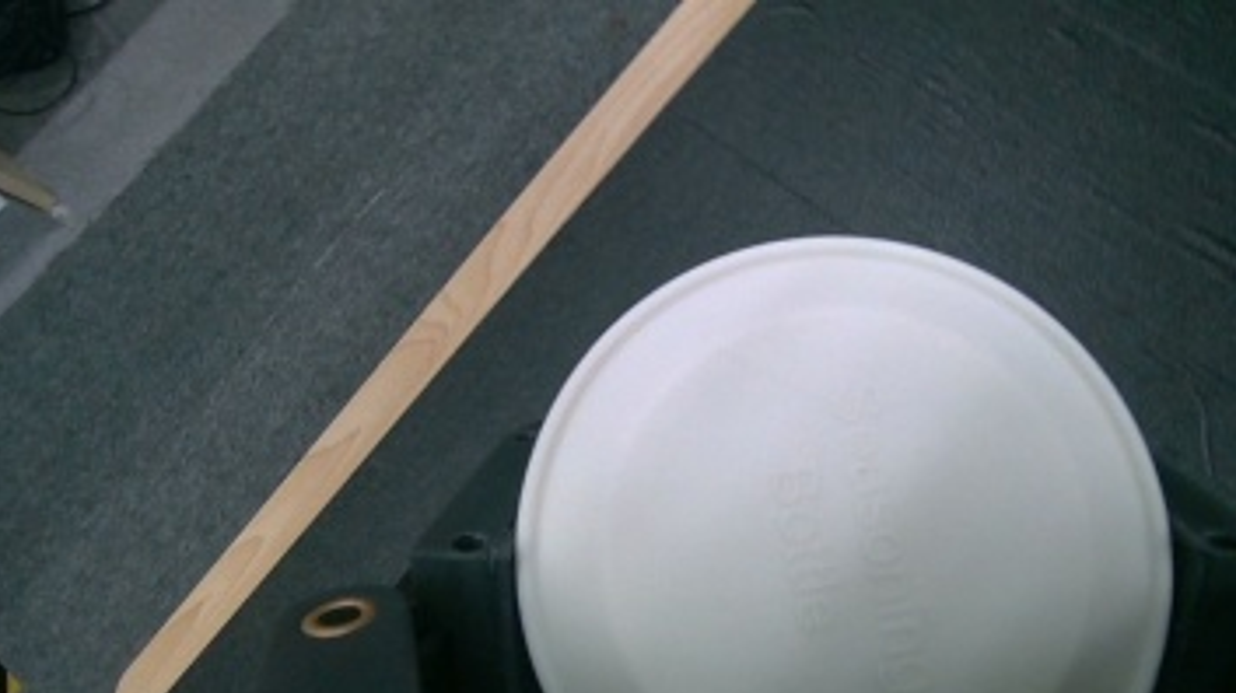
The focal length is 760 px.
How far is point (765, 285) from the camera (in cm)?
8.1
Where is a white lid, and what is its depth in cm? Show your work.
Location: (845, 523)
Edges: (519, 537), (1164, 537)
Apparent size = 1164 - 519 = 645 px
Actual size ~ 6.5 cm
Distance from the camera = focal length * actual size / apparent size = 760 * 6.5 / 645 = 7.7 cm
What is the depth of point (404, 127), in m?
1.290
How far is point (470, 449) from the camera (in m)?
0.582
